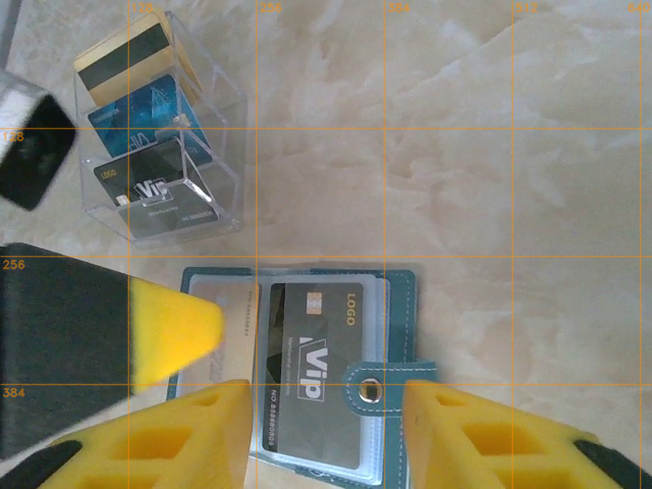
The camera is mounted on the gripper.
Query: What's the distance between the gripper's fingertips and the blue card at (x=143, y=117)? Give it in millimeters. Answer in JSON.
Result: {"answer_mm": 229}
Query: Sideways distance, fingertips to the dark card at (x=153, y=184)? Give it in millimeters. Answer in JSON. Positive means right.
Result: {"right_mm": -111}
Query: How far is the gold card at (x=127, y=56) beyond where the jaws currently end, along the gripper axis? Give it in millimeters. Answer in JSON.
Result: {"answer_mm": 209}
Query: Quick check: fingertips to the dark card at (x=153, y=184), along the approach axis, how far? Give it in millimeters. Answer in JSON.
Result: {"answer_mm": 181}
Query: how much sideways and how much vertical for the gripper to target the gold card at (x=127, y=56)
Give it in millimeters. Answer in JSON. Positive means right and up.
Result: {"right_mm": -124, "up_mm": 73}
